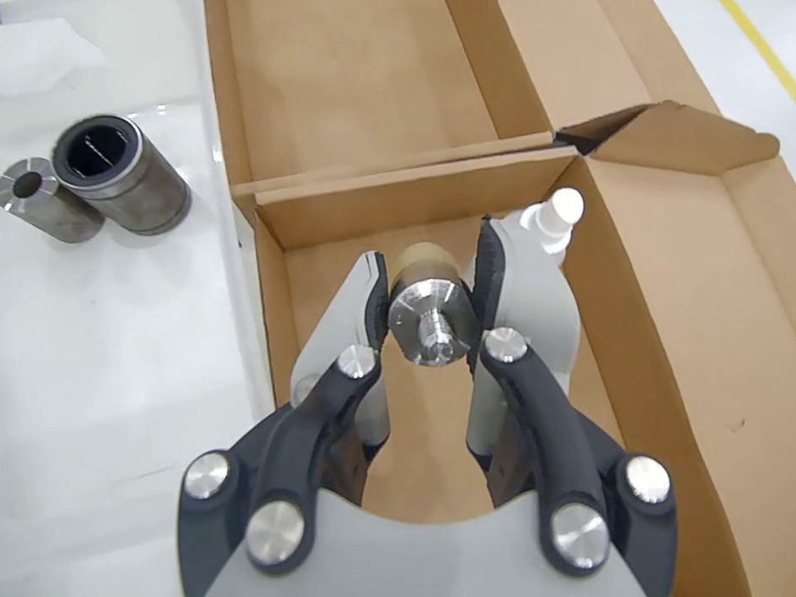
> What's the minimum gripper opening that fits around the small metal cylinder seen at 103,157? Roughly is fine.
About 0.05 m.
> What distance separates the small metal cylinder seen at 103,157 from the camera? Roughly is fine.
About 0.24 m.
